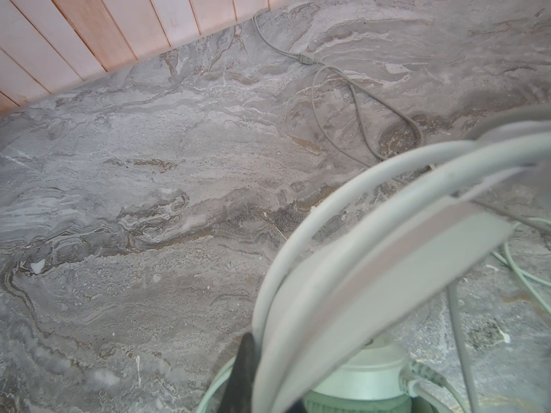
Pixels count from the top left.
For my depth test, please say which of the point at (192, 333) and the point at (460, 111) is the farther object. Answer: The point at (460, 111).
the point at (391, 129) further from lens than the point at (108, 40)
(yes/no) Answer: No.
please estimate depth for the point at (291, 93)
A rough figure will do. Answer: Approx. 37 cm.
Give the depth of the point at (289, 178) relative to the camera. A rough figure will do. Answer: Approx. 32 cm.
